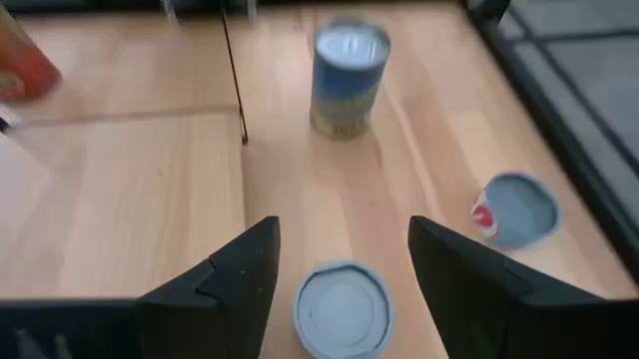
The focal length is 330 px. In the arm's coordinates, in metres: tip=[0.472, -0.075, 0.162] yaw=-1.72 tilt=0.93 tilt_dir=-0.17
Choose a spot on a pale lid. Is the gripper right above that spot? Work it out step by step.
Pale lid: pixel (344, 309)
Going straight down, the gripper lands at: (327, 308)
Offset right in the image ≈ 0.011 m
Offset up in the image ≈ -0.001 m
Image right, in the arm's axes = (cos(yaw), sin(yaw)) = (cos(-1.72), sin(-1.72)) = (-0.149, -0.989)
Image up, in the arm's axes = (-sin(yaw), cos(yaw)) = (0.989, -0.149)
Move = offset right · image right + offset up · image up = 0.011 · (-0.149, -0.989) + (-0.001) · (0.989, -0.149) = (-0.003, -0.011) m
Goal = tip + move = (0.472, -0.075) + (-0.003, -0.011) = (0.469, -0.086) m
Length of the move = √((-0.003)² + (-0.011)²) = 0.011 m
Lined up (within 0.02 m)? 0.011 < 0.02, so yes
